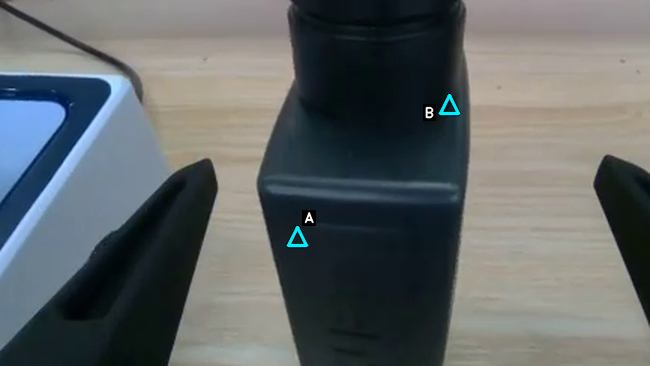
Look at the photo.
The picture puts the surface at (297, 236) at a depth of 0.082 metres.
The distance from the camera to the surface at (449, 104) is 0.083 metres.
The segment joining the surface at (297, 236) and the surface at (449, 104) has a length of 0.034 metres.
